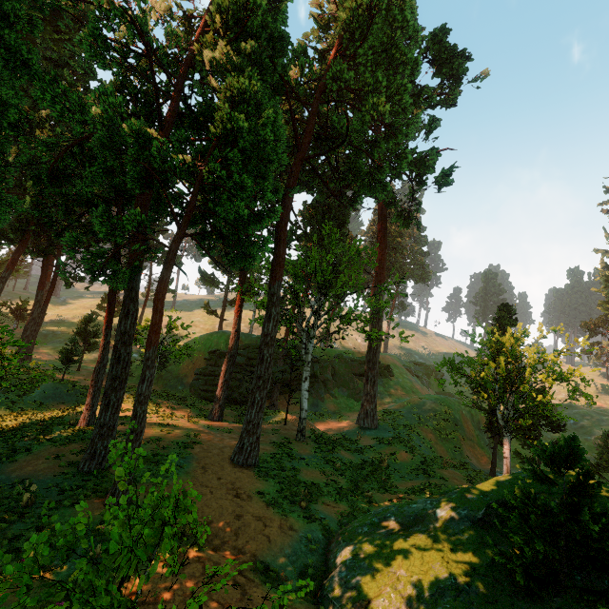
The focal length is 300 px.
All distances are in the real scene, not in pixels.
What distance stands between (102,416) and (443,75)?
119ft

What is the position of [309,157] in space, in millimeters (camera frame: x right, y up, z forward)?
(362, 10162, 21047)

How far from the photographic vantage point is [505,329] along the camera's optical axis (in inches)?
1151

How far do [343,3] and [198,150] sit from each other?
1544 cm

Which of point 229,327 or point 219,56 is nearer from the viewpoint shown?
point 219,56

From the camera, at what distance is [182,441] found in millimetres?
17953

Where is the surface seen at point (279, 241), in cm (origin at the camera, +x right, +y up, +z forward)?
(-161, 403, 1941)

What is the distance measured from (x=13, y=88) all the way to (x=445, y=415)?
137 ft

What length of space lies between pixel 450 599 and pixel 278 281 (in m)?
15.3

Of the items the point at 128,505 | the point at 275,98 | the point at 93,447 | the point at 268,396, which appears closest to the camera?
the point at 128,505

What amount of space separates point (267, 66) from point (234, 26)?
12.6 feet

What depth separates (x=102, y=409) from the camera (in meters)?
14.1

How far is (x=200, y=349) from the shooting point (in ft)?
125

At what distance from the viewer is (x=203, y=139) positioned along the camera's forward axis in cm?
1684

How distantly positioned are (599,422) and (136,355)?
215 feet

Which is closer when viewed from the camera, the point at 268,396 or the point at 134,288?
the point at 134,288

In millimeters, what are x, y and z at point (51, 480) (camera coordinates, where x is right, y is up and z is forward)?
(-10533, -7320, 12695)

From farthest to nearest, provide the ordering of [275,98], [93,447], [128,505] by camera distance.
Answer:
1. [275,98]
2. [93,447]
3. [128,505]

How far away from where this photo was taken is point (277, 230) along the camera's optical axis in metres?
19.7

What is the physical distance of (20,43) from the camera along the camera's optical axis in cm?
1455

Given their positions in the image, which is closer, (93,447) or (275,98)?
(93,447)

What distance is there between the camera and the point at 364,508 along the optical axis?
1503 centimetres

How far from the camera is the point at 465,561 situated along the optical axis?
8.77 metres
